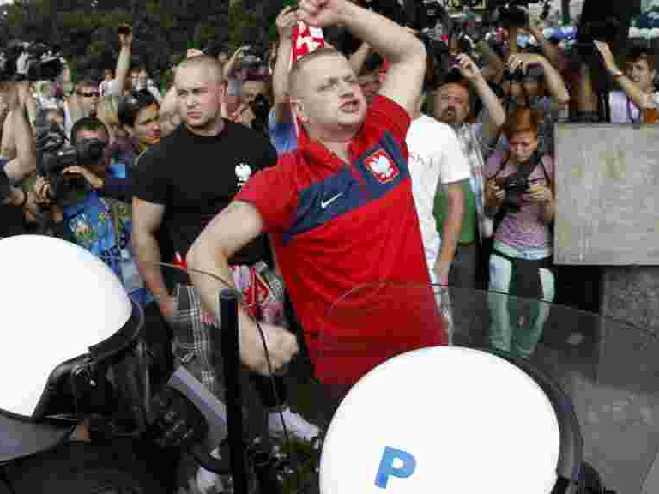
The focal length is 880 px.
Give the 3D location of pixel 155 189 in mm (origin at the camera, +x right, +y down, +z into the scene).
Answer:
(-692, -227, 3503)

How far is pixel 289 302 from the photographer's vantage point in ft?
8.09

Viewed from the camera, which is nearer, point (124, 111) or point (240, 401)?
point (240, 401)

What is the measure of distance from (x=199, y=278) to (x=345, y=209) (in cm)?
96

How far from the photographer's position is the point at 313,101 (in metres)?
2.73

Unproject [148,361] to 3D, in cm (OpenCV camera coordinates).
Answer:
(-37, 23, 178)

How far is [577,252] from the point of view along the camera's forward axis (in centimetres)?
418

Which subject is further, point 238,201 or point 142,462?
point 238,201

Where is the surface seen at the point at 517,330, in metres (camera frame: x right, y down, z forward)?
(0.32, 0.14, 1.50)

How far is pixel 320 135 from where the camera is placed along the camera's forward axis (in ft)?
9.03

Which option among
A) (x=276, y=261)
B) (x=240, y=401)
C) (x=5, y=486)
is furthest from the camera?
(x=276, y=261)

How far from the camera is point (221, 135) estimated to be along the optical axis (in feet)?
12.4

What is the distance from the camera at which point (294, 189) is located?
98.6 inches

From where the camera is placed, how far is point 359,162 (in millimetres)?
2689

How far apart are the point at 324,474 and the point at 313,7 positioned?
1702 mm

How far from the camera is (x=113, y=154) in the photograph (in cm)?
516

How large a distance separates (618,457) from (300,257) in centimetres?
138

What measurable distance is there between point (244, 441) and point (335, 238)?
43.9 inches

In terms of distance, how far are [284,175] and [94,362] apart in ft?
3.24

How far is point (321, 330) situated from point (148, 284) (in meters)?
0.44

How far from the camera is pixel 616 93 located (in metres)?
5.21

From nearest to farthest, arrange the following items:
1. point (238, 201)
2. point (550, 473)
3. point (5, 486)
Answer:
point (550, 473)
point (5, 486)
point (238, 201)

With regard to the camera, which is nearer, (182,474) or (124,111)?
(182,474)
